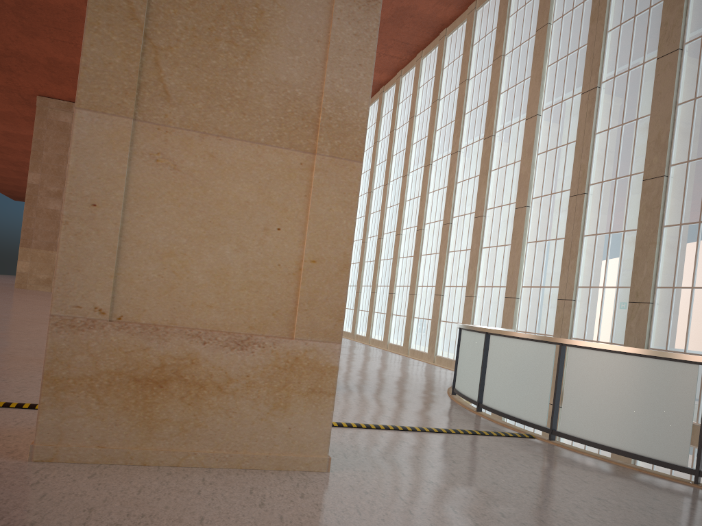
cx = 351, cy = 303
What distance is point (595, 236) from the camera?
19221 millimetres

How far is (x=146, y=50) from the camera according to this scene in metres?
6.21

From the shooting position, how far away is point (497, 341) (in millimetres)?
12158

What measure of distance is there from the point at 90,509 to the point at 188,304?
226 cm

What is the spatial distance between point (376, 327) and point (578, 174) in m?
19.8

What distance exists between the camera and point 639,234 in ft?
56.5

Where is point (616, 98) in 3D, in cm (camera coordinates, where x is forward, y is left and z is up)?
(1901, -833, 639)

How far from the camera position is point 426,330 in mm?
30827

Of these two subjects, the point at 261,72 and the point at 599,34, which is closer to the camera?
the point at 261,72

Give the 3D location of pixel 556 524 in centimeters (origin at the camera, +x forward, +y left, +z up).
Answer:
(592, -201, -217)

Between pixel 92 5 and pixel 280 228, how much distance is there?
9.39 feet

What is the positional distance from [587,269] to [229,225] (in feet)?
51.4

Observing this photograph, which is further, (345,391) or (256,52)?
(345,391)

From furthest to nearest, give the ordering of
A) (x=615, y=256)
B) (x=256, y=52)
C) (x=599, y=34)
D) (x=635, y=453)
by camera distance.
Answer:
(x=599, y=34) > (x=615, y=256) > (x=635, y=453) > (x=256, y=52)

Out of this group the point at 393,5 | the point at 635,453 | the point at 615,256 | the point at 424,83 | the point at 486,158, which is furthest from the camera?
the point at 424,83

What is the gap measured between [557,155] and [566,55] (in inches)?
143

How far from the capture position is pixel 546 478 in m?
7.73

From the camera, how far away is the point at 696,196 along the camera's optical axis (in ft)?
51.4

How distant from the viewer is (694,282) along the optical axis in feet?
50.4

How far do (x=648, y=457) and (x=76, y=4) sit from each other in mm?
38326

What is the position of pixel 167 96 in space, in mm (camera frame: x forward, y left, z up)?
(6285, 1900, 2141)

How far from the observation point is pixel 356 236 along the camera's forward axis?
44.7 metres

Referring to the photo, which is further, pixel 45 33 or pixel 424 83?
pixel 45 33
